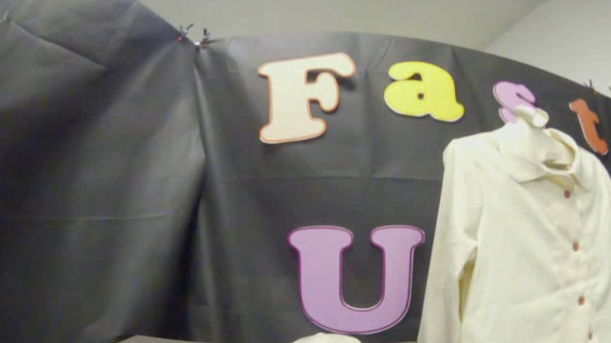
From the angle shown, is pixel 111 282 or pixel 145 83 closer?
pixel 111 282

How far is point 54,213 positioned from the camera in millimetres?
389

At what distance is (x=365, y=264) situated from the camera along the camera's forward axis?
2.100 ft

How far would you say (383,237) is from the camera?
627mm

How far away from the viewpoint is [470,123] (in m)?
0.790

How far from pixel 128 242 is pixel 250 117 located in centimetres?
46.3

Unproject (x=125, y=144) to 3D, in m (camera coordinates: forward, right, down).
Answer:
(0.565, -0.365, -0.088)

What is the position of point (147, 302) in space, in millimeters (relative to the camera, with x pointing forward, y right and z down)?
(474, -303, 260)

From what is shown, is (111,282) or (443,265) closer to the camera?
(443,265)

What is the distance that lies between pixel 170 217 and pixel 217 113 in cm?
36.3

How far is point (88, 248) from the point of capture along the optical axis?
1.394 feet

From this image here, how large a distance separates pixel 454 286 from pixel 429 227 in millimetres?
344

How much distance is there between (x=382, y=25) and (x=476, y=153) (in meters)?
2.070

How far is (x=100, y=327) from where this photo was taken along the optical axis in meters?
0.377

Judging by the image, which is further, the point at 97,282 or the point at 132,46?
the point at 132,46

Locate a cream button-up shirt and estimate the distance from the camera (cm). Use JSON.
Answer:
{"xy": [535, 265], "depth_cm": 32.8}

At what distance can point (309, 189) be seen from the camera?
28.01 inches

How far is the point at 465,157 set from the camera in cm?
42.5
